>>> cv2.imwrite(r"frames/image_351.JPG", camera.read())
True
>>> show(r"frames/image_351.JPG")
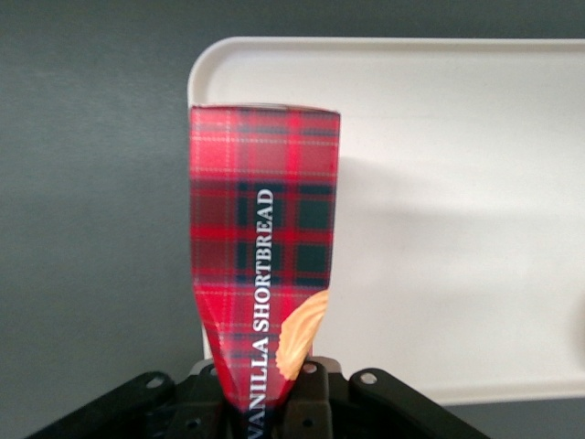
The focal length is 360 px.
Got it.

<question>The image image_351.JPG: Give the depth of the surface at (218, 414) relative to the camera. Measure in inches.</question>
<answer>That's 3.5 in.</answer>
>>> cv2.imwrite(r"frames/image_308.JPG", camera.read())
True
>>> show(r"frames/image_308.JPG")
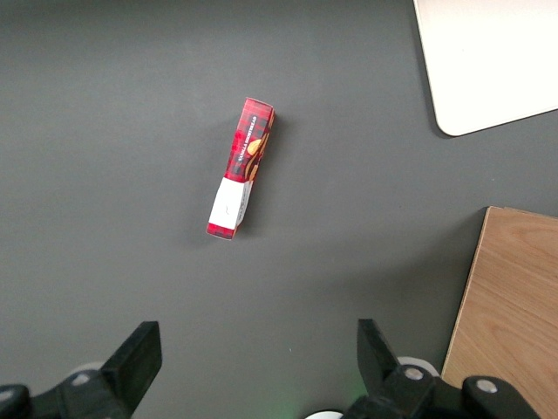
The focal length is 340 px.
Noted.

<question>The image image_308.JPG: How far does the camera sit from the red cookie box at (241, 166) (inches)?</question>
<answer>The depth is 20.4 in.</answer>
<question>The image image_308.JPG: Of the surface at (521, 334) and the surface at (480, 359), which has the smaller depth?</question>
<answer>It looks like the surface at (521, 334) is nearer.</answer>
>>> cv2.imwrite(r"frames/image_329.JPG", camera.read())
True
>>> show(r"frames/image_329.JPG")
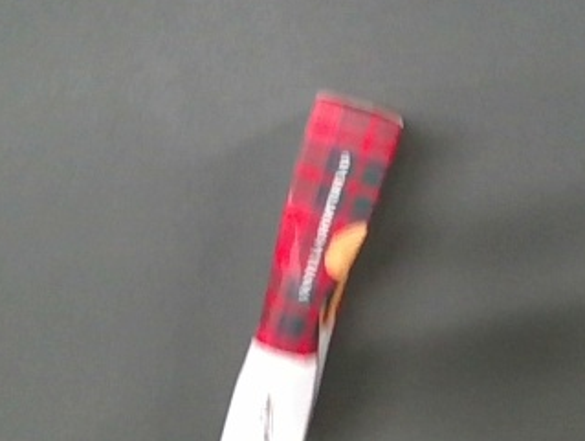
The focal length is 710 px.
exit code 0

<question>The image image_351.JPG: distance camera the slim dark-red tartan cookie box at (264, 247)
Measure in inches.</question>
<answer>The depth is 3.7 in.</answer>
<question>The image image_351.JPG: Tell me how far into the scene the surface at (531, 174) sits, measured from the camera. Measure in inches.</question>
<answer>I'd estimate 10.2 in.</answer>
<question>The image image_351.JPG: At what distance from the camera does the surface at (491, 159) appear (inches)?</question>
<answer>Approximately 10.1 in.</answer>
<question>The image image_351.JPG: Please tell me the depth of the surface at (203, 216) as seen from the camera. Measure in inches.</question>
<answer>It's about 3.7 in away.</answer>
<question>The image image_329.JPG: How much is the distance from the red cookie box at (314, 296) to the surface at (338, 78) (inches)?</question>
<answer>About 5.3 in.</answer>
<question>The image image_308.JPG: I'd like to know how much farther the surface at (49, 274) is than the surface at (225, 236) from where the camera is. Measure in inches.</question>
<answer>It's 3.9 in farther away.</answer>
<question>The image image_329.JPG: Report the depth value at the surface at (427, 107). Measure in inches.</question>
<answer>That's 16.0 in.</answer>
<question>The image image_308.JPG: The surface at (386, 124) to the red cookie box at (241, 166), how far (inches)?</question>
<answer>Roughly 10.5 in.</answer>
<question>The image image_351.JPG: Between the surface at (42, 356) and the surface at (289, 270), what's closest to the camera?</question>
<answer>the surface at (289, 270)</answer>
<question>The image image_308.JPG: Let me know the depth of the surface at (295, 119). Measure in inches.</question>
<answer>It's 23.0 in away.</answer>
